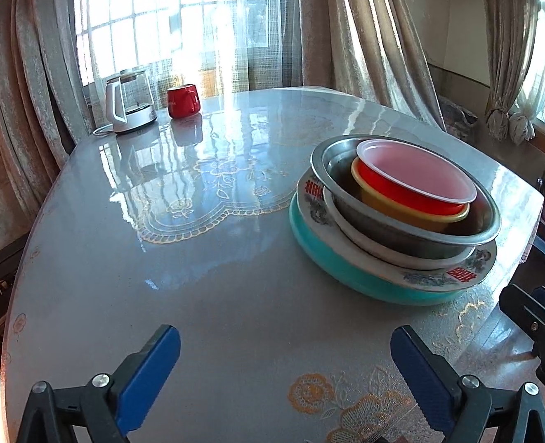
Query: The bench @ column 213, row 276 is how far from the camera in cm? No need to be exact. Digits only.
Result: 19
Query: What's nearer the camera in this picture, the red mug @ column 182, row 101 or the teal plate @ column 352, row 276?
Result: teal plate
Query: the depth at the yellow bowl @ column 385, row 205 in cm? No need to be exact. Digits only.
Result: 16
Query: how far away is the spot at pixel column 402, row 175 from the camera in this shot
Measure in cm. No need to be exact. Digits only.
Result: 19
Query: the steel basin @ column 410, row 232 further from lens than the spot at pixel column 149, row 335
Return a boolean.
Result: False
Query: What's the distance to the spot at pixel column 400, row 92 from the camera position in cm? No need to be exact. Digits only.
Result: 118
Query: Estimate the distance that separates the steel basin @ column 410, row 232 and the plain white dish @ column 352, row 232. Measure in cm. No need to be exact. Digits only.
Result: 4
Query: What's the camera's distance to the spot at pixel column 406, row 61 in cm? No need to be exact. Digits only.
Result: 113
